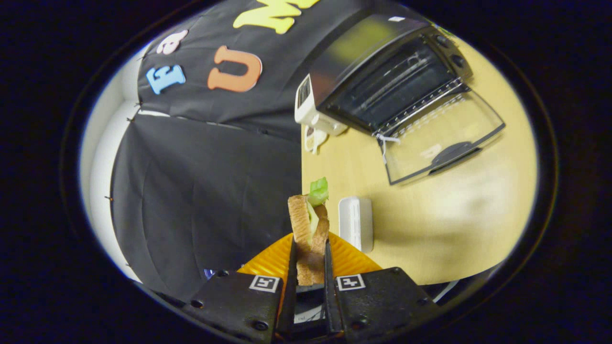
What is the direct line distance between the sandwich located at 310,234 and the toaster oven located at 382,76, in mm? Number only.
271

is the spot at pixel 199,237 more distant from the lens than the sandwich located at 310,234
yes

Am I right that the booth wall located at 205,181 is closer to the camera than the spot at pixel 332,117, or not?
no

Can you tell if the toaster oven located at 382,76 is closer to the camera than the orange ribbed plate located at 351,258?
no

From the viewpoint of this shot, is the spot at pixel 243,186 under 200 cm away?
yes

